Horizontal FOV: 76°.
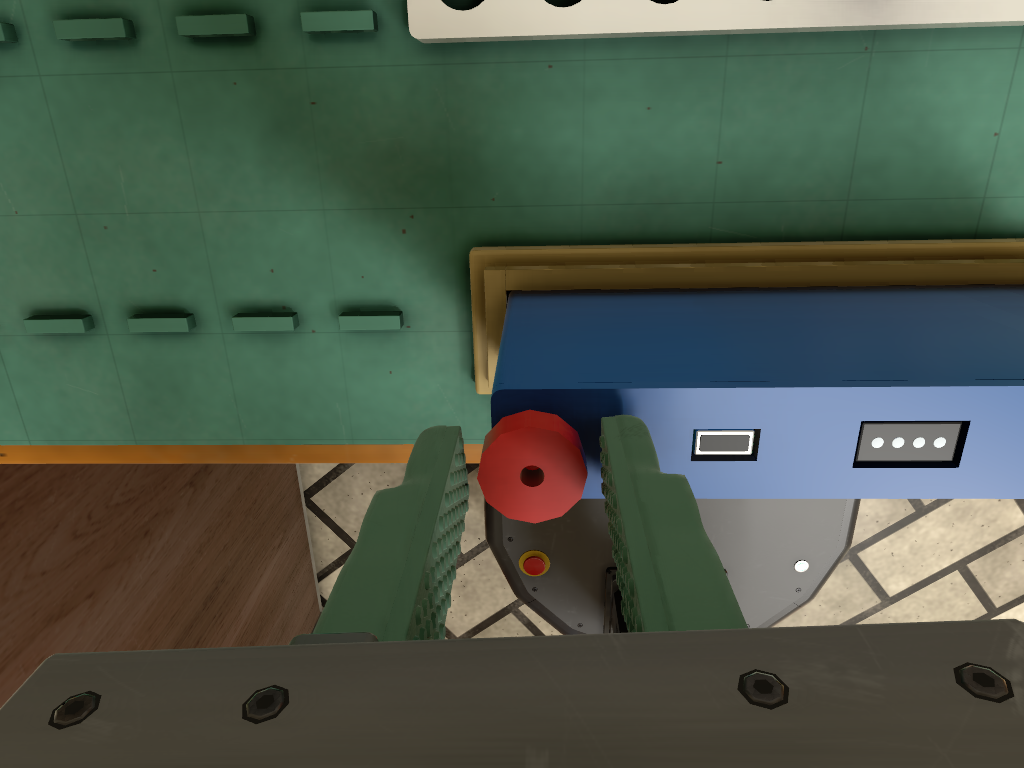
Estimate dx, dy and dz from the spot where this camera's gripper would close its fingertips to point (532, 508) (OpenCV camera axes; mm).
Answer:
(0, 11, -7)

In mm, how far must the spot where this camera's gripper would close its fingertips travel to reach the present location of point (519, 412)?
11

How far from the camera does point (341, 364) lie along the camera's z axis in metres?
0.28

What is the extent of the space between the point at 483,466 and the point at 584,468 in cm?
2.3

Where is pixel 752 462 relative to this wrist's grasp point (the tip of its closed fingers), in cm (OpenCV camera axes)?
(5.5, 0.2, 0.3)

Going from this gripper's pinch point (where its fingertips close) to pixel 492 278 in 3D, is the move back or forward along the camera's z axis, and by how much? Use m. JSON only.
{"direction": "forward", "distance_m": 0.086}

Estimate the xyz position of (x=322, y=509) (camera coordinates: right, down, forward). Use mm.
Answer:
(-368, 244, 1283)

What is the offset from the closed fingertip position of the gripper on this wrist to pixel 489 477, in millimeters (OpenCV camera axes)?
(-10, 4, -10)

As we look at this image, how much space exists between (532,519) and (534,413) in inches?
1.00

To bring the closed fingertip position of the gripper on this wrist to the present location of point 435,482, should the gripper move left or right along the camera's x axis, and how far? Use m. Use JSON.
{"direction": "left", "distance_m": 0.021}

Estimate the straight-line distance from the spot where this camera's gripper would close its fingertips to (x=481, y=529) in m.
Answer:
1.16

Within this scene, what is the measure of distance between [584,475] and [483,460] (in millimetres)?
23

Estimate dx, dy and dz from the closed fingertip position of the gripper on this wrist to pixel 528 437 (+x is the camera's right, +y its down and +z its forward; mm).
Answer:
(-2, -6, -14)

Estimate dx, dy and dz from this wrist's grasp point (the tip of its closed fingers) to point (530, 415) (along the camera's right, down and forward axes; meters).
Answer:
(-0.001, -0.011, -0.010)

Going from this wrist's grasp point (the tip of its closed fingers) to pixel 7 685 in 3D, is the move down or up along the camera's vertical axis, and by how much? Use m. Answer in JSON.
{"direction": "down", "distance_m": 0.242}

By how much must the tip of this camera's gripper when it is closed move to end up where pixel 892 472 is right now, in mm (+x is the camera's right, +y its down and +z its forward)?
(90, 4, 3)

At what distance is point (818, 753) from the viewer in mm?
58

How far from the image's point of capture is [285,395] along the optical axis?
0.946 ft

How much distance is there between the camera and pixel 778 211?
25.1cm

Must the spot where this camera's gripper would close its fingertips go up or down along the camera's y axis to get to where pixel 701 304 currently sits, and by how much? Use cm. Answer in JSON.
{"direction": "up", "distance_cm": 4.5}
